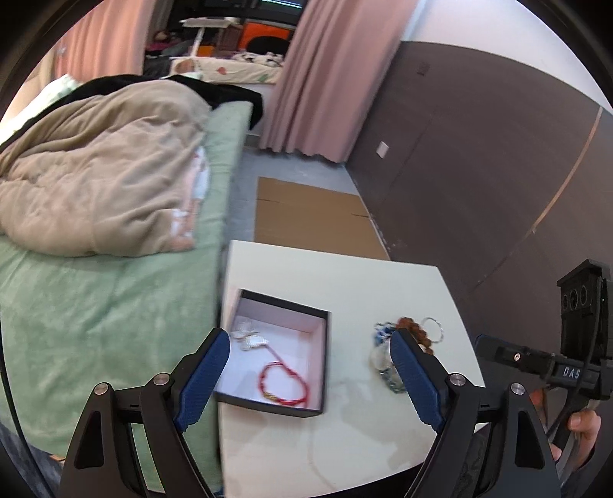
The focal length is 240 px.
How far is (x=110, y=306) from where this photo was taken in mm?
226

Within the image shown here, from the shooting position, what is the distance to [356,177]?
1.60 metres

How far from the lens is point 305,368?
0.27m

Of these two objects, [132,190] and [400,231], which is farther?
[400,231]

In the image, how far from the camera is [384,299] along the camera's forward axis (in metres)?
0.38

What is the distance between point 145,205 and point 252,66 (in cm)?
148.9

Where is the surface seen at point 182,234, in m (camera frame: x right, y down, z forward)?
(-0.188, -0.047, 0.315)

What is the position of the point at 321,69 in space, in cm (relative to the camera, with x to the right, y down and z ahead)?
(8.2, -124.6, 110.3)

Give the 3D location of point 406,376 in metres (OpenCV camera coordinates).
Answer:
(0.043, 0.048, 0.088)

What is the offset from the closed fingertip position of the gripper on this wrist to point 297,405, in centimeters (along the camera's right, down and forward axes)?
(-1.1, 12.1, 10.1)

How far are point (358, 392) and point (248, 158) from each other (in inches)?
61.20

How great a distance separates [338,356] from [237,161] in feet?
1.89

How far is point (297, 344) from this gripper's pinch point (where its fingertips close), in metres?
0.17

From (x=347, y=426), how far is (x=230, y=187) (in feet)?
1.67

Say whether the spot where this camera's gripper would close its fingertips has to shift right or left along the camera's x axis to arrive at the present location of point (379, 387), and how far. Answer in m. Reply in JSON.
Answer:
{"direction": "right", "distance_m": 0.095}

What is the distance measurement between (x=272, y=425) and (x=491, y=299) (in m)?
0.77

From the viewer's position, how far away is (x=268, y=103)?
1.30m

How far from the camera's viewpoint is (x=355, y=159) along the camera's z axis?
162.4 cm

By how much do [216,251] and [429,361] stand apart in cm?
33.9

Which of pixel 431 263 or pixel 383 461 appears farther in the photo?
pixel 431 263

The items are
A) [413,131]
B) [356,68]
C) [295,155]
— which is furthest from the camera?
[295,155]

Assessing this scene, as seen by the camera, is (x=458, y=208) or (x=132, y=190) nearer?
(x=132, y=190)

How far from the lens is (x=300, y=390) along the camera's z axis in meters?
0.24

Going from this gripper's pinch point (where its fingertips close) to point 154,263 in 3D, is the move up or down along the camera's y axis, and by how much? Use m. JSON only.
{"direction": "up", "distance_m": 0.039}

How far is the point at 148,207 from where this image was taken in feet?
0.94

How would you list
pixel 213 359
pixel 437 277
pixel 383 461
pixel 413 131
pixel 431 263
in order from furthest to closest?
pixel 413 131 > pixel 431 263 > pixel 437 277 > pixel 383 461 > pixel 213 359

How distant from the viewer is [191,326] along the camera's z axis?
0.26 m
